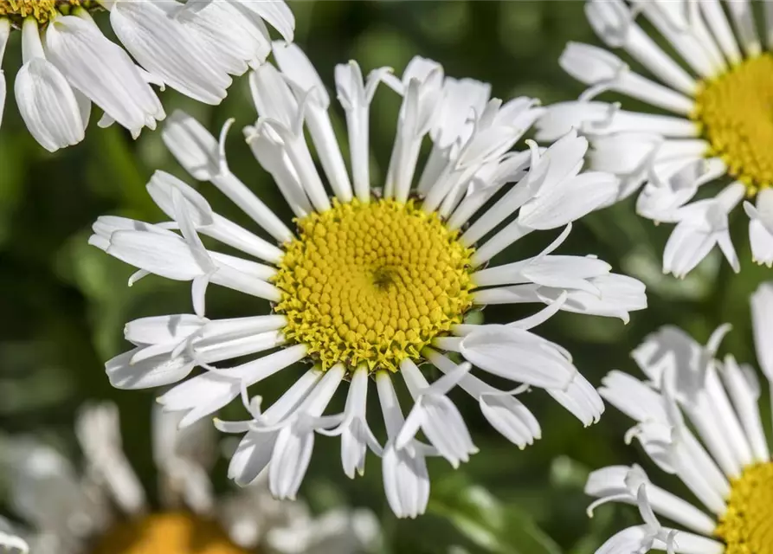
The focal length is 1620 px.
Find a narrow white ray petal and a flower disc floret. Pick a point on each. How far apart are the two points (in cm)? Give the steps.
Narrow white ray petal: pixel (315, 114), depth: about 21.8 cm
Flower disc floret: pixel (373, 283), depth: about 21.5 cm
Difference in the image plane: about 2.4 cm
Depth difference = 21.8 - 21.5 = 0.3 cm
Distance = sqrt(difference in the image plane^2 + depth difference^2) = sqrt(2.4^2 + 0.3^2) = 2.4 cm
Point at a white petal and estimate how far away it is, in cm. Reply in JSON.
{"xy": [102, 73], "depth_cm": 20.6}
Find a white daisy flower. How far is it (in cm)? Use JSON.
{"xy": [371, 273], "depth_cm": 21.6}
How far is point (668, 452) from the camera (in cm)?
21.8
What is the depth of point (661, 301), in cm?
24.8
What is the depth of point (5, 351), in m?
0.274
